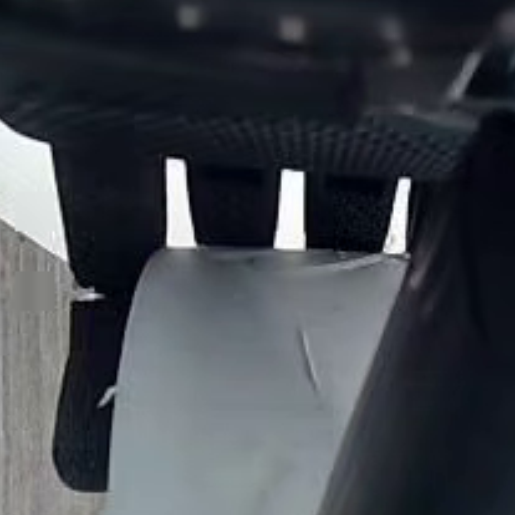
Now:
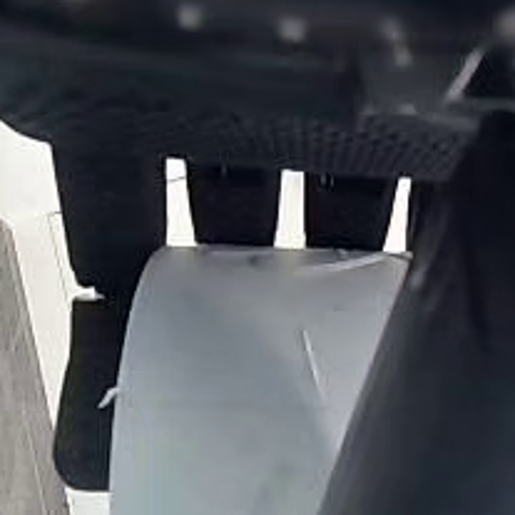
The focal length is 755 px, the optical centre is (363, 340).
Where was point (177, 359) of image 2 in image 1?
moved
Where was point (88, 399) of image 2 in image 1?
on the gripper
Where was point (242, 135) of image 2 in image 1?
on the gripper
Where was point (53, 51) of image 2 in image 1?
on the gripper
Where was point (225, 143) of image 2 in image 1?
on the gripper
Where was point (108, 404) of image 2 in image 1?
on the gripper
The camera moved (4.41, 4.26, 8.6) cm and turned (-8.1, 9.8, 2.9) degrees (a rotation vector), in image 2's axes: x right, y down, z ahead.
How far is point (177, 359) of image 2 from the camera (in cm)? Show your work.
Match in image 1: it moved, so can't triangulate
Depth by eye ≈ 12.4 cm
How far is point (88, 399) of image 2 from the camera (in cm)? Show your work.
Match in image 1: it moves with the camera, so can't triangulate
Depth by eye ≈ 14.2 cm
